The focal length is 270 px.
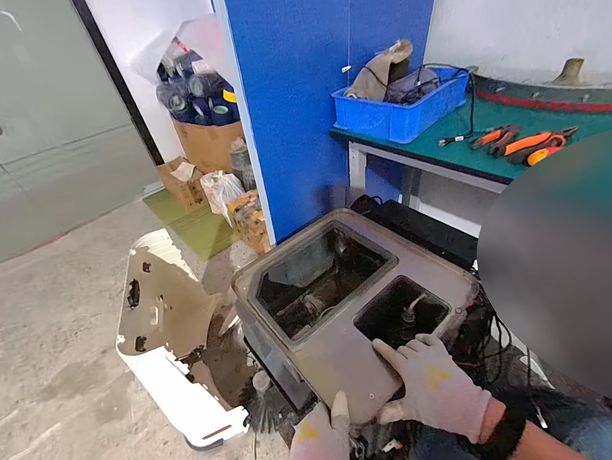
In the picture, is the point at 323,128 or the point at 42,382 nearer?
the point at 323,128

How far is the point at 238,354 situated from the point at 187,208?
3.795 feet

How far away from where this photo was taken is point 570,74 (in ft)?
2.254

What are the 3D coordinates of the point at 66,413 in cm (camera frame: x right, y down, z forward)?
(-87.2, 66.7, 99.7)

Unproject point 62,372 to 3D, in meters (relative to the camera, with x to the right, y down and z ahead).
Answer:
(-0.978, 0.571, 1.098)

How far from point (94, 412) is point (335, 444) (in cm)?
110.7

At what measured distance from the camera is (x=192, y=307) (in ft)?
3.418

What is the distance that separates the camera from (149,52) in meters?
1.757

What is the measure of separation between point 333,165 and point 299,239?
408 millimetres

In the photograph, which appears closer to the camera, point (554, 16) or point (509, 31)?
point (554, 16)

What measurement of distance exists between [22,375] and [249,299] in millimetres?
1234

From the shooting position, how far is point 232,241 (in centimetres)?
162.4

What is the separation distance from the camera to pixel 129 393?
1001 mm

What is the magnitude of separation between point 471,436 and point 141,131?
2.369 metres

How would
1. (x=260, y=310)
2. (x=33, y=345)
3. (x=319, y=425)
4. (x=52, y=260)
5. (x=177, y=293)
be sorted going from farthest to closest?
(x=52, y=260), (x=33, y=345), (x=177, y=293), (x=260, y=310), (x=319, y=425)

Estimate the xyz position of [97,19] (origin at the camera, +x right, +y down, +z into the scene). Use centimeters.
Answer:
(-116.0, -116.9, 152.1)

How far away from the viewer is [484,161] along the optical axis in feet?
1.886

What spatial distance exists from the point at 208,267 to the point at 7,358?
87.9 cm

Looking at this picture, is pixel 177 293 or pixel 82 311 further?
pixel 82 311

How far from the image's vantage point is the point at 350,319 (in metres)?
0.496

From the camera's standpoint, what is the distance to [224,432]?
85.7 cm

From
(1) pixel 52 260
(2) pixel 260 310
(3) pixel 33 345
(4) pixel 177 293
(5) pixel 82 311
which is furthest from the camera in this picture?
(1) pixel 52 260

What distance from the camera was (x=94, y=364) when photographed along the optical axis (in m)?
1.105
